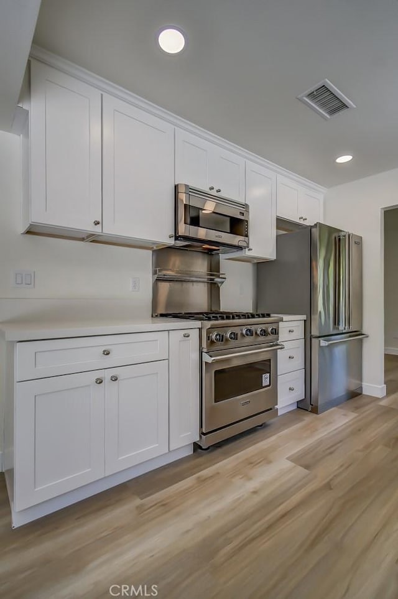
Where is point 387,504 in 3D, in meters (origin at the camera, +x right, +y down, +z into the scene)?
(1.03, 1.12, 1.66)

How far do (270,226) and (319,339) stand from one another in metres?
1.24

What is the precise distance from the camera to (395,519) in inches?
60.7

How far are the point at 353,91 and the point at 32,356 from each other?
8.31 ft

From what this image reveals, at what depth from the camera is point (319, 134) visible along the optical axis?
2557 millimetres

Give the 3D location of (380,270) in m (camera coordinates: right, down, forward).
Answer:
(2.05, -0.32, 3.45)

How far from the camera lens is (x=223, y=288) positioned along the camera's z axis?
3176 millimetres

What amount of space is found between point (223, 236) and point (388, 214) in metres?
4.97

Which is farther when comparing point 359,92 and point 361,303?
point 361,303

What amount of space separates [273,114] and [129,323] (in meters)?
1.87

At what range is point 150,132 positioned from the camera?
2.18m

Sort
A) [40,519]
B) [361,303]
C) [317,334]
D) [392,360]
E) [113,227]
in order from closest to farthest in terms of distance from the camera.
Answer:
[40,519], [113,227], [317,334], [361,303], [392,360]

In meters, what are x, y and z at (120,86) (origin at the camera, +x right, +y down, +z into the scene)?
(-0.51, -1.39, 1.98)

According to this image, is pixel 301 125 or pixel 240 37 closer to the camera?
pixel 240 37

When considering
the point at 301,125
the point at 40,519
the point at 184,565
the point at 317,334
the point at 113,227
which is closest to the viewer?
the point at 184,565

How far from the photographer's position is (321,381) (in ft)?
9.81

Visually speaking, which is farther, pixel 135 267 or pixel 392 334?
pixel 392 334

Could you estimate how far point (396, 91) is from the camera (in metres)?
2.04

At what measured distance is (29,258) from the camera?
200 centimetres

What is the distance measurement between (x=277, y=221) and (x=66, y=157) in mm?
2380

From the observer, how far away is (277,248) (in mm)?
3273

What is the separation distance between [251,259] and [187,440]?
1.94 metres

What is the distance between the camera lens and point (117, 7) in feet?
4.71
